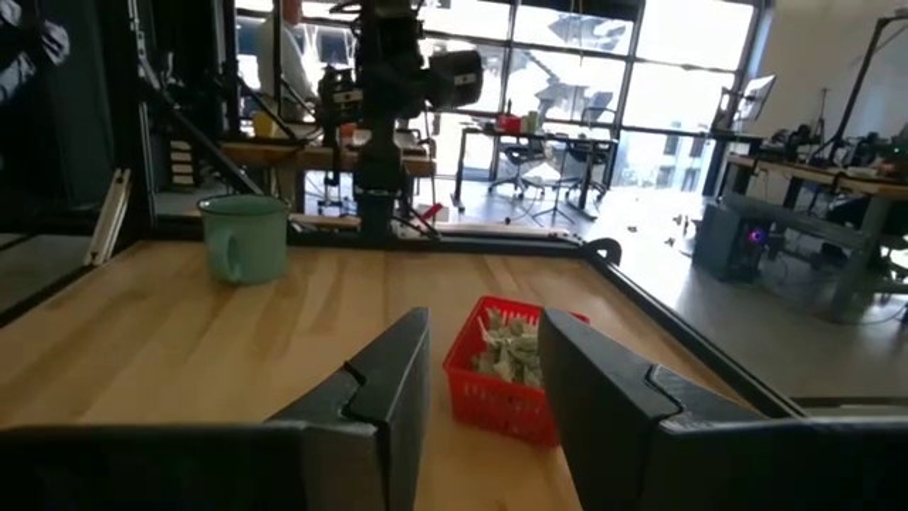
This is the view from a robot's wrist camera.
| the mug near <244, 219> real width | 9 centimeters |
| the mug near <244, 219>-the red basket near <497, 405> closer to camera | the red basket |
